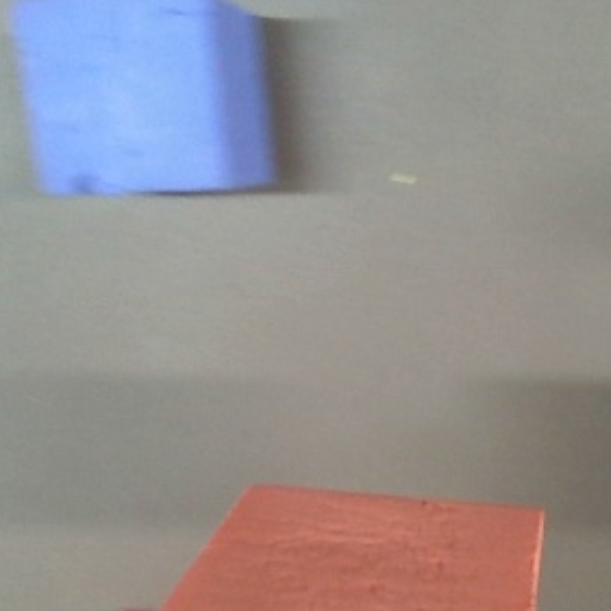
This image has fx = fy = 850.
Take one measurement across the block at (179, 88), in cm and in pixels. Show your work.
Physical size ≈ 8.0 cm
Edges: (27, 103), (265, 81)
Size in pixels = √((265 − 27)² + (103 − 81)²) = 239 px
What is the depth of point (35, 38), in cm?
25.3
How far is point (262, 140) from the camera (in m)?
0.302
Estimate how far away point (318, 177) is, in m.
0.316
